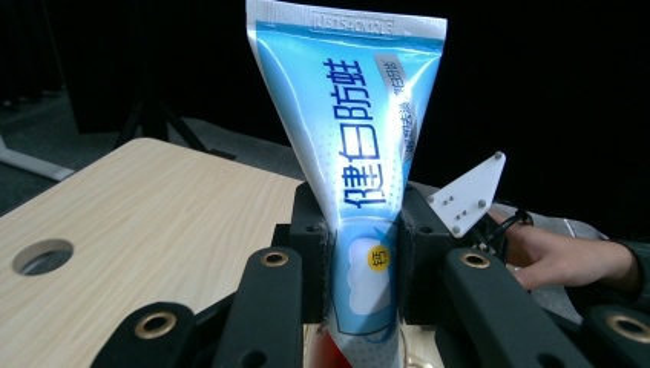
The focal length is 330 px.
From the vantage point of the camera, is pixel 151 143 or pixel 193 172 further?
pixel 151 143

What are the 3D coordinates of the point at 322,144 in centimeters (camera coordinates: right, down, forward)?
(-0.1, -1.0, 8.7)

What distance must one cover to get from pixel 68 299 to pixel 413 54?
1.199 ft

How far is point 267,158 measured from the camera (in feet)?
5.11

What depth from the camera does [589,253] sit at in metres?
0.33

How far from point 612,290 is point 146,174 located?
0.57m

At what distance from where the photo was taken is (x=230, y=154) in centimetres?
154.8

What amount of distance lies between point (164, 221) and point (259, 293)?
385 millimetres

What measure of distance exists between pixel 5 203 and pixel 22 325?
1.30 metres

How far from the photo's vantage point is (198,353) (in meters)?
0.06

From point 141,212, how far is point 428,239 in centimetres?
41.2

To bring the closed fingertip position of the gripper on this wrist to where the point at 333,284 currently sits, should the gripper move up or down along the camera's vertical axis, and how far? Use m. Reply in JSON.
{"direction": "down", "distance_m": 0.018}

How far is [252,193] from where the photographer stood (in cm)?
46.8

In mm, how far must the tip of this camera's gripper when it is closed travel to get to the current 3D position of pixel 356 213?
28

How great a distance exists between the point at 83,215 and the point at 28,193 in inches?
47.65

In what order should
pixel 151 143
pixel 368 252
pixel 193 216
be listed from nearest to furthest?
pixel 368 252
pixel 193 216
pixel 151 143

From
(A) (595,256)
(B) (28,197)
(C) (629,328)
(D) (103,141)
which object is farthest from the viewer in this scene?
(D) (103,141)

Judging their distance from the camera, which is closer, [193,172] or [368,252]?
[368,252]

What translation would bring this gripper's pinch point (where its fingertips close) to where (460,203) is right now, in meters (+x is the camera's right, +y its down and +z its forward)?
(0.116, 0.010, 0.194)

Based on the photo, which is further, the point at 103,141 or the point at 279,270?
the point at 103,141

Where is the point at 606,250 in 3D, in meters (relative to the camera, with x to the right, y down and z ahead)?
(0.285, 0.067, 0.334)

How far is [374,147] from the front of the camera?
88mm

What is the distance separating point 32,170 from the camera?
132.6cm

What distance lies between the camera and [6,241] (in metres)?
0.34

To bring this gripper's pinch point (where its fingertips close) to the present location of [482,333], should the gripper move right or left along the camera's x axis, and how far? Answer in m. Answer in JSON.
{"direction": "right", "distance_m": 0.017}

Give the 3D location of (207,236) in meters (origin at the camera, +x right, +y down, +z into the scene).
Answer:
(-0.138, 0.062, 0.392)

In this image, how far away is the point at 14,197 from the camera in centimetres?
123.1
